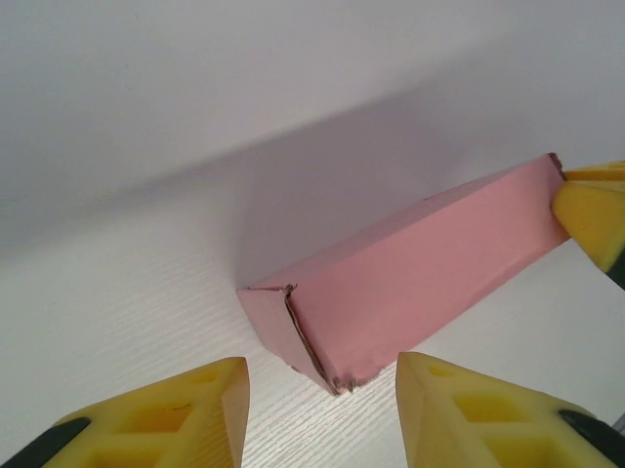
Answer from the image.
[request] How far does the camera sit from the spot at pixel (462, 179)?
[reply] 29.4 centimetres.
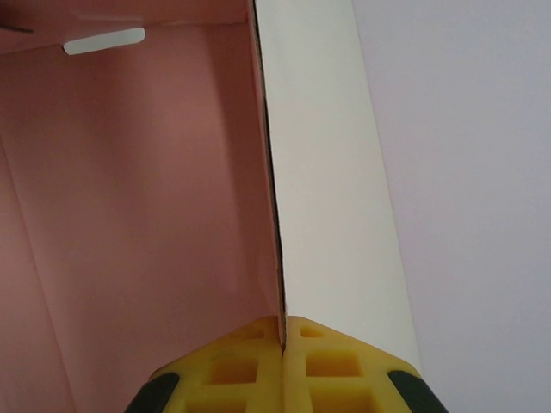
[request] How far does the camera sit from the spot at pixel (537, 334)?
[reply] 43.3 centimetres.
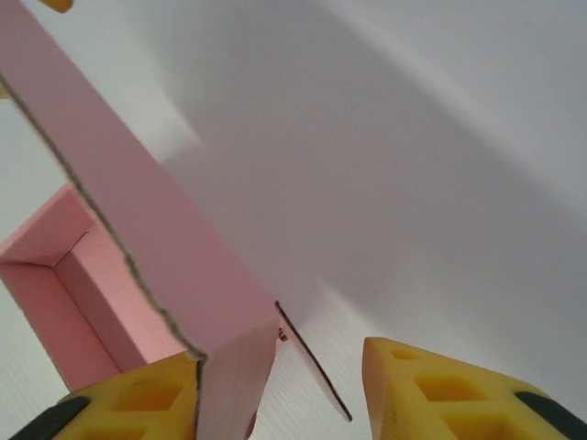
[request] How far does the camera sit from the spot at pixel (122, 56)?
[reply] 27.2 centimetres.
